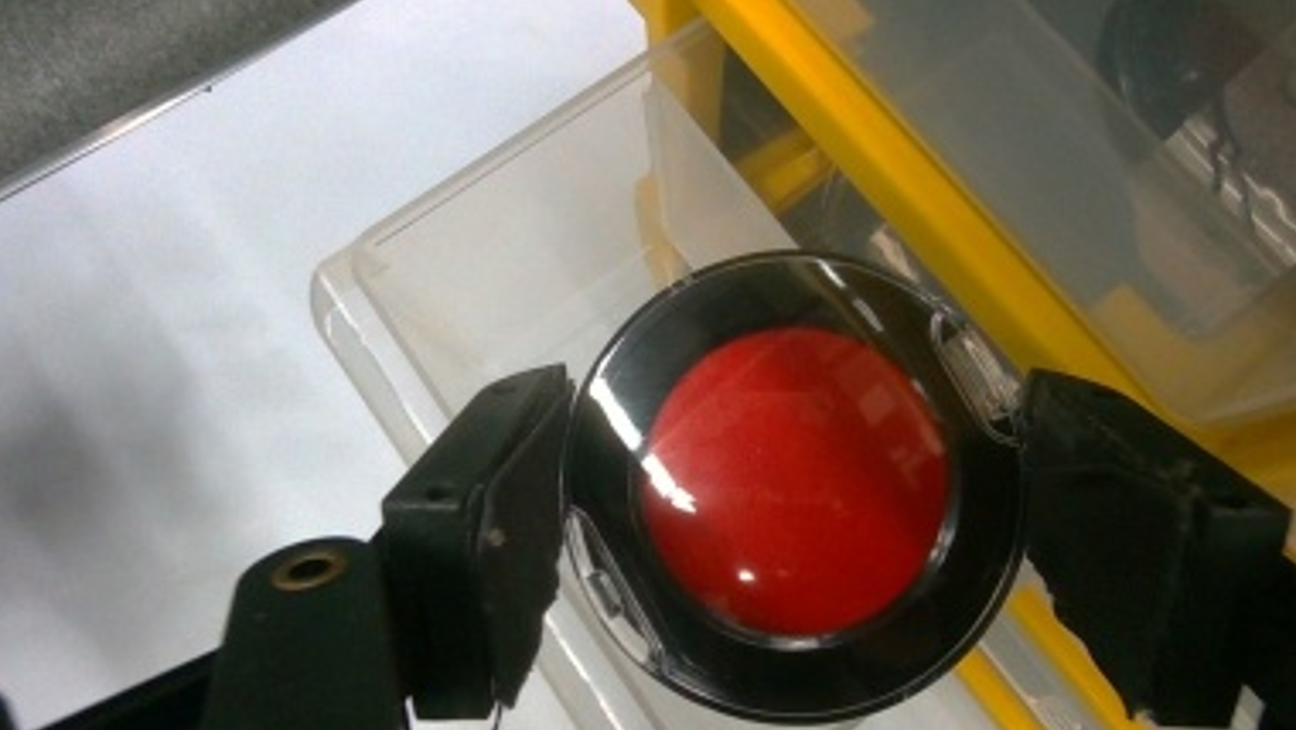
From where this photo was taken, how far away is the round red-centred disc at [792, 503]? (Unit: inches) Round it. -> The camera is 3in from the round red-centred disc at [792, 503].
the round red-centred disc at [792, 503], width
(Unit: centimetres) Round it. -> 3cm, roughly.
